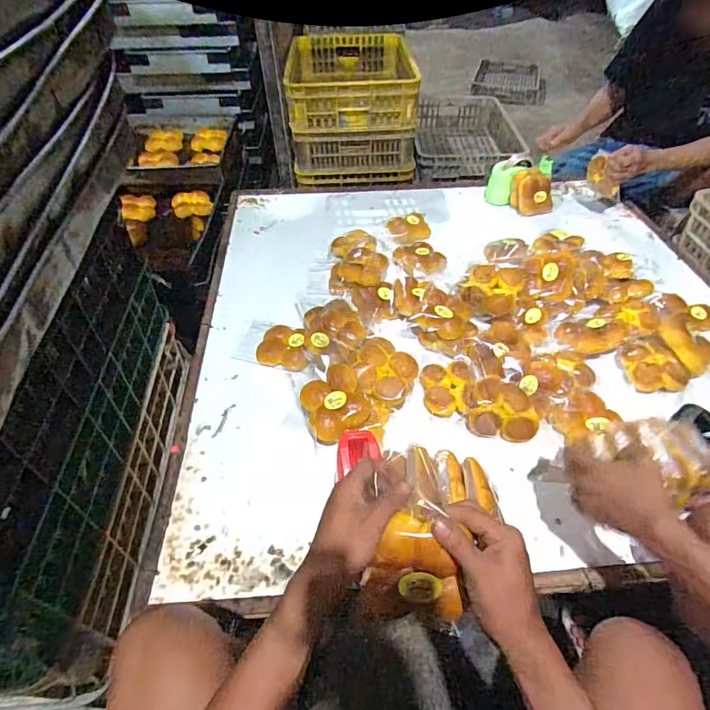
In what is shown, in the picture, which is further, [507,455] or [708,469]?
[507,455]

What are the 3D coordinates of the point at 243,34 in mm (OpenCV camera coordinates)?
(-374, -1078, 1496)

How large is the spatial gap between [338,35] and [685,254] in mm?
1504

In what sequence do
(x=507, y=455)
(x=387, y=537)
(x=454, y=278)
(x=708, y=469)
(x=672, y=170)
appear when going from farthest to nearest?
(x=672, y=170), (x=454, y=278), (x=507, y=455), (x=708, y=469), (x=387, y=537)

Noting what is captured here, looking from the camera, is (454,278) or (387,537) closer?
(387,537)

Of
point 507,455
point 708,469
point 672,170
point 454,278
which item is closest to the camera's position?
point 708,469

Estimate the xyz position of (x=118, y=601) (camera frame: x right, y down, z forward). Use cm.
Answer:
(-32.5, 33.9, 61.2)

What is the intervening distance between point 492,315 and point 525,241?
1.188 feet

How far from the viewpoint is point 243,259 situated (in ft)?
3.95

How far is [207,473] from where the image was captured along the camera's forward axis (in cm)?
78.0

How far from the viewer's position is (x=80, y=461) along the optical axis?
1.745 feet

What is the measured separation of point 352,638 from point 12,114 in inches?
36.69

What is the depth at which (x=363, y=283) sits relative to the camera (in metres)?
1.06

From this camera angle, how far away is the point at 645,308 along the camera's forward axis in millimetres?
971

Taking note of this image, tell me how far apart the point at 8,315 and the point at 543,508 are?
0.74 m

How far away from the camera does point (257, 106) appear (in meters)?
1.64

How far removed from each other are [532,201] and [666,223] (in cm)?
47.5

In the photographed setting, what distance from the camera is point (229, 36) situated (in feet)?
4.91

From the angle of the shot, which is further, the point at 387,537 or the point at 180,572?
the point at 180,572

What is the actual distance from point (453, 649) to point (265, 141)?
1718 millimetres

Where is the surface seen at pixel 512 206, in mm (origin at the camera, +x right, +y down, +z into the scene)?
(486, -457, 1373)

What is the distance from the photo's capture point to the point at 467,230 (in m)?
1.29

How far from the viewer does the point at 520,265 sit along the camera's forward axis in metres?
1.01
